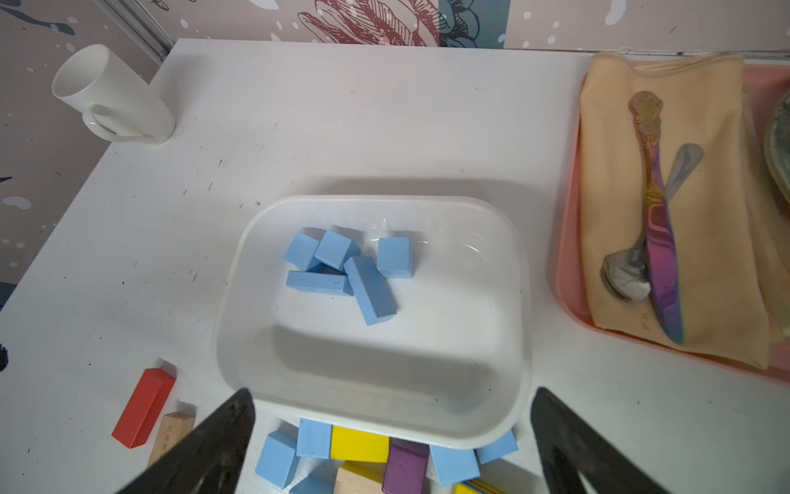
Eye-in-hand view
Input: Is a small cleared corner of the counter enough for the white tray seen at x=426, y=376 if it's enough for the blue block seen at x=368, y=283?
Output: no
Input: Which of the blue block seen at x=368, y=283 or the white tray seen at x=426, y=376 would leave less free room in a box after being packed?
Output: the white tray
